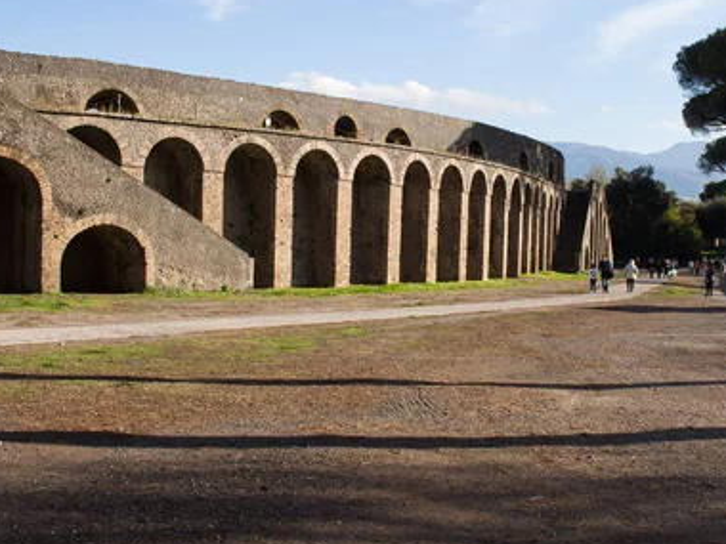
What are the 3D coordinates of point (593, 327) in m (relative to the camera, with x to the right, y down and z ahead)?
(3.68, 0.89, 14.62)

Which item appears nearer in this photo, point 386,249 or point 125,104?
point 125,104

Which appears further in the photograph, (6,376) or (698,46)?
(698,46)

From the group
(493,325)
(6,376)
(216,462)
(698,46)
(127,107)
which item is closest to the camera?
(216,462)

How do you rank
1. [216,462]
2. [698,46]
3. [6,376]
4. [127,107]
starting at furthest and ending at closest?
[698,46] → [127,107] → [6,376] → [216,462]

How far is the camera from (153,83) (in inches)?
925

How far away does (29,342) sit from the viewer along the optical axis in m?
10.7

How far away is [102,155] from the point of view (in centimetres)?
2017

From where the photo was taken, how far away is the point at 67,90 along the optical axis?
22205 mm

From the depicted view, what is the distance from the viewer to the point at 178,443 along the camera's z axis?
582 cm

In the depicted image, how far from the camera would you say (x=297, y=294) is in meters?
21.4

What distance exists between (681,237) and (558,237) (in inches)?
629

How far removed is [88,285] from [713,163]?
160ft

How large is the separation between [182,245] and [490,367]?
37.1ft

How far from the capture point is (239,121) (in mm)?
25264

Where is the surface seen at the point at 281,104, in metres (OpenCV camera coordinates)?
(-2.28, -4.75, 26.40)

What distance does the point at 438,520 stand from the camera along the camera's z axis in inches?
166

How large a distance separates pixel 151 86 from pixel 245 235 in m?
4.64

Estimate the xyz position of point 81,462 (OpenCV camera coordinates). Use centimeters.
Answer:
(-154, 105, 529)

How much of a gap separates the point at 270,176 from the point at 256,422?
18.5m

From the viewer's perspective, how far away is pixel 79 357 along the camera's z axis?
31.1 feet

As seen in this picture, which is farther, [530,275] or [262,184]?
[530,275]

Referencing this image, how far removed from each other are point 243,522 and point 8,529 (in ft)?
3.17
